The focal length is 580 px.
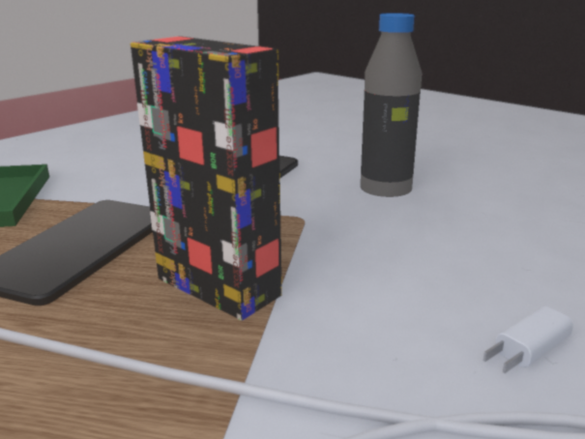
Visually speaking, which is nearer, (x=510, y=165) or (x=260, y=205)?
(x=260, y=205)

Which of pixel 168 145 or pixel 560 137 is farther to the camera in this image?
pixel 560 137

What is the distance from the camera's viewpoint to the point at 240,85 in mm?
312

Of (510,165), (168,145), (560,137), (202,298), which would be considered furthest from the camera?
(560,137)

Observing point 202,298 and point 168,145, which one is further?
point 202,298

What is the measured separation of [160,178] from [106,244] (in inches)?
4.18

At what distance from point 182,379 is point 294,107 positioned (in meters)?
0.626

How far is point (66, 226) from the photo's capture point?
480 mm

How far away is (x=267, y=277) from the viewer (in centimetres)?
37.6

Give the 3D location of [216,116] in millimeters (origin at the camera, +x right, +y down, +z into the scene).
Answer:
(-42, -57, 321)

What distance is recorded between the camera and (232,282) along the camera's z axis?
1.184 ft

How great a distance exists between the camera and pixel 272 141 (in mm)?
345

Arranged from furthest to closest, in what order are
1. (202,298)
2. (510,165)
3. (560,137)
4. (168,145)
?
(560,137), (510,165), (202,298), (168,145)

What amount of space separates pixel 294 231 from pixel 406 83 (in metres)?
0.166

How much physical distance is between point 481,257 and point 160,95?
0.867 ft

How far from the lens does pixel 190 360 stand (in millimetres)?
334

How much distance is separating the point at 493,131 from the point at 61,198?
532 mm

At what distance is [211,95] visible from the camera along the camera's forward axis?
0.318 m

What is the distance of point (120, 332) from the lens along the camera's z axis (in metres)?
0.360

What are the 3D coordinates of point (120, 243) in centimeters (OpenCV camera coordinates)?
(-13.2, 1.8, 45.2)

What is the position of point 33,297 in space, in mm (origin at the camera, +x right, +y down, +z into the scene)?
(-169, 51, 384)

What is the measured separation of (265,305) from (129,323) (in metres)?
0.086

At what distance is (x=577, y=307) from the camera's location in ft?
1.249
